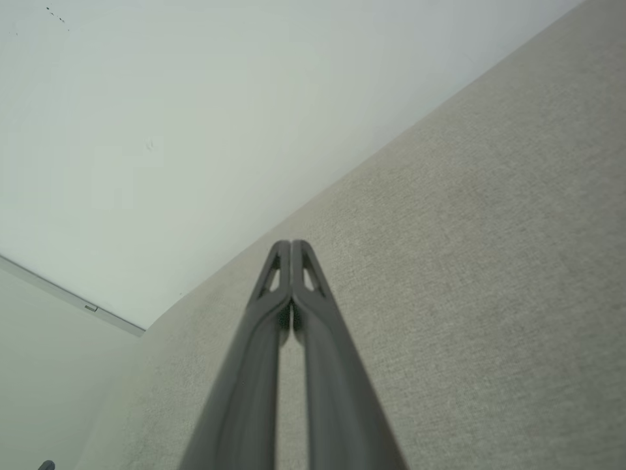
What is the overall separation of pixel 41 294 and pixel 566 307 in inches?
50.32

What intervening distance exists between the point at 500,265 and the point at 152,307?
1.065m

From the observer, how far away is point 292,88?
0.582 metres

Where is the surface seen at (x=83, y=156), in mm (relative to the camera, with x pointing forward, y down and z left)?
(676, -179, 520)

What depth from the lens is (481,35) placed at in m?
0.525

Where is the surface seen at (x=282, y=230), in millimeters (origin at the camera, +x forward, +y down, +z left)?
(508, -9, 49)

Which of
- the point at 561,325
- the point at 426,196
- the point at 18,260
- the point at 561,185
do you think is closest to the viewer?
the point at 561,325

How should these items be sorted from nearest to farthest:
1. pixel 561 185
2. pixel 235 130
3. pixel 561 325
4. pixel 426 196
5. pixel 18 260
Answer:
1. pixel 561 325
2. pixel 561 185
3. pixel 426 196
4. pixel 235 130
5. pixel 18 260

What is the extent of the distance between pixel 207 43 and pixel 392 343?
56.6 cm

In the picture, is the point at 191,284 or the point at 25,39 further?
the point at 191,284

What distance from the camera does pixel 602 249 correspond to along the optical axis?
18.7 cm

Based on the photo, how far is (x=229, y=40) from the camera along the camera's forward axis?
53.5 cm

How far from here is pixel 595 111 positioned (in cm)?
24.4

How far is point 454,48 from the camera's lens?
1.762ft

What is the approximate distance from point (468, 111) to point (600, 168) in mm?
172

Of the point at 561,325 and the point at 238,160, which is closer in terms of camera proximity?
the point at 561,325

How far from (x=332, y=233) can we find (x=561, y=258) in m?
0.225

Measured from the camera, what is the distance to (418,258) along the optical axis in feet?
0.877

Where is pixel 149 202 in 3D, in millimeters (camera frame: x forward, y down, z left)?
(747, -81, 400)

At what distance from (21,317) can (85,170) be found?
56.4cm

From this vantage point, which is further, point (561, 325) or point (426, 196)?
point (426, 196)

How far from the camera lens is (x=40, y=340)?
0.890 metres

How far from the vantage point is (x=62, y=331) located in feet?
3.096
